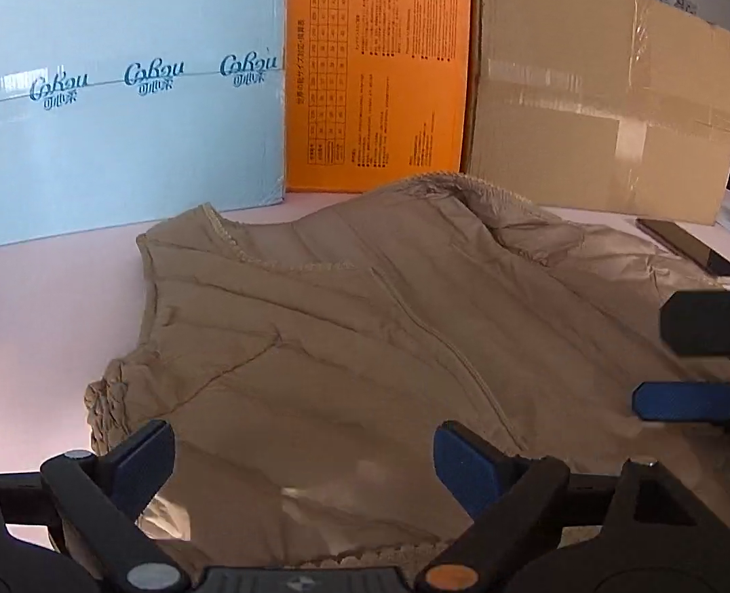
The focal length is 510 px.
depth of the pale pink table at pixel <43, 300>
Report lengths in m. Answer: 0.306 metres
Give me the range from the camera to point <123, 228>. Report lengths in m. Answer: 0.431 metres
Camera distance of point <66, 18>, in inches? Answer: 13.0 inches
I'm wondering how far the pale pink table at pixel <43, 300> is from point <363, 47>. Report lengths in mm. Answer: 390 millimetres
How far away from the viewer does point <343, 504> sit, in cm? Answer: 16.4 centimetres
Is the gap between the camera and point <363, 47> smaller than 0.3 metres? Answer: no
